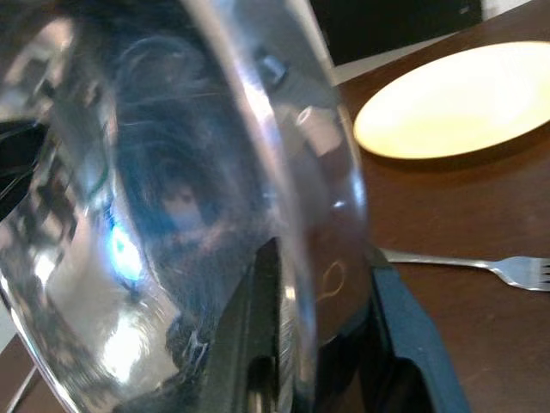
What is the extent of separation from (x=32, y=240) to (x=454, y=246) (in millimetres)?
233

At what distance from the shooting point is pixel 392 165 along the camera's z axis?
31.0cm

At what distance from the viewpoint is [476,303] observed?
0.182 meters

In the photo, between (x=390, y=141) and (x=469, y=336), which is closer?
(x=469, y=336)

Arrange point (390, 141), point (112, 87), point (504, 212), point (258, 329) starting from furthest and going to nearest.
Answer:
point (390, 141) > point (504, 212) > point (112, 87) > point (258, 329)

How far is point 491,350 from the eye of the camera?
0.161 meters

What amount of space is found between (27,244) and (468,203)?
26.2 centimetres

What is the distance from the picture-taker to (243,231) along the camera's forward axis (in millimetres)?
117

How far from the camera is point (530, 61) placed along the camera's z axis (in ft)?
1.039

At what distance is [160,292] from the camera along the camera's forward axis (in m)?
0.156

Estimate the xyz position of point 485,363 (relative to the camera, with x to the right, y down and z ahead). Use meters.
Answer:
(0.097, 0.075, 0.158)

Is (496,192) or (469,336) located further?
(496,192)

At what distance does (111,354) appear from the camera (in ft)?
0.514

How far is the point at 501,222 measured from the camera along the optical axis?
213 millimetres

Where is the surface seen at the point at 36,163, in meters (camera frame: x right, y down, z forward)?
(-0.109, -0.017, 0.154)

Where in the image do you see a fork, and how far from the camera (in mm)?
[467, 262], 202 mm

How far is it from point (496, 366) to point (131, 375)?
16.4 centimetres
